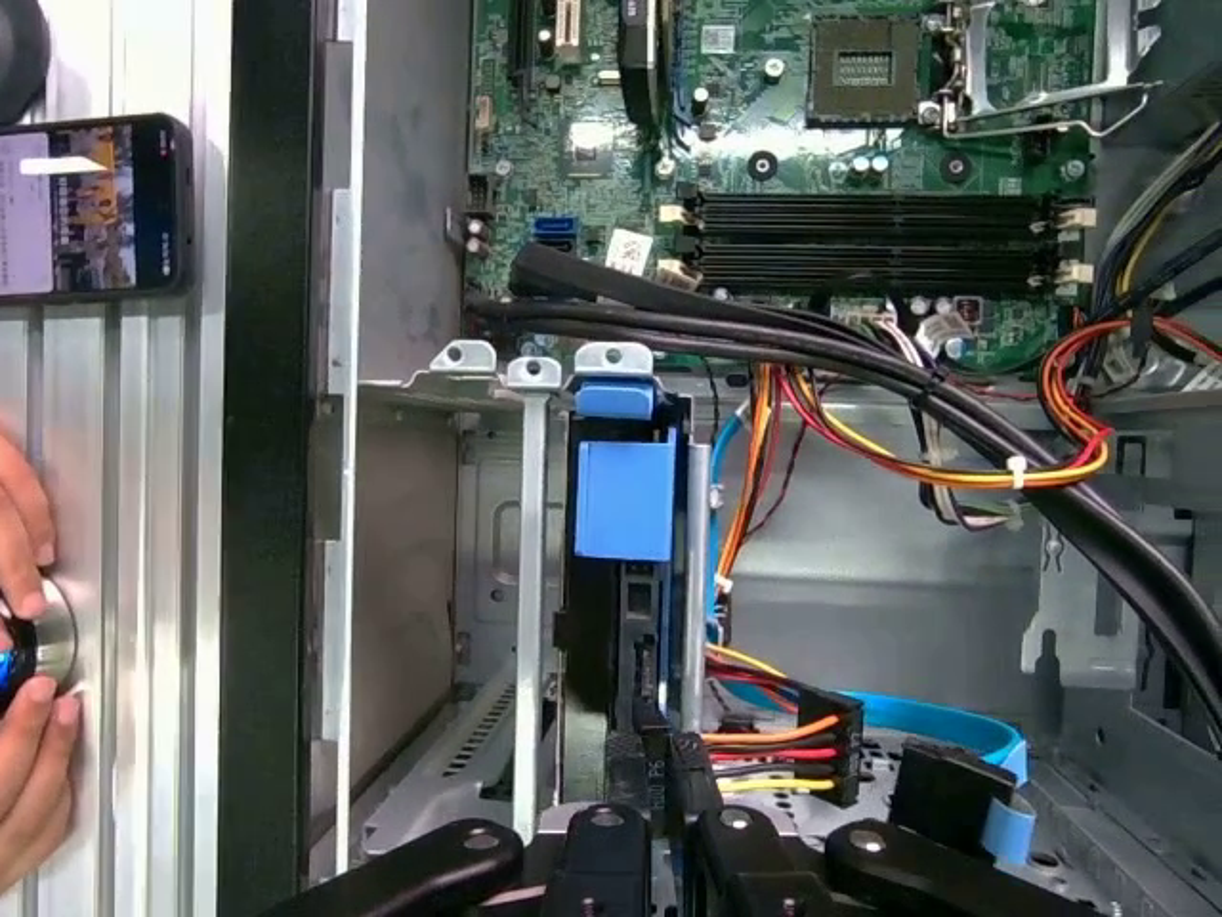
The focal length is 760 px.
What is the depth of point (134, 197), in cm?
33.3
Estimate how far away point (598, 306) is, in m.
0.245
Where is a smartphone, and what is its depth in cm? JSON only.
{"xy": [96, 191], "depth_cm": 33.6}
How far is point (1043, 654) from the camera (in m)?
0.257
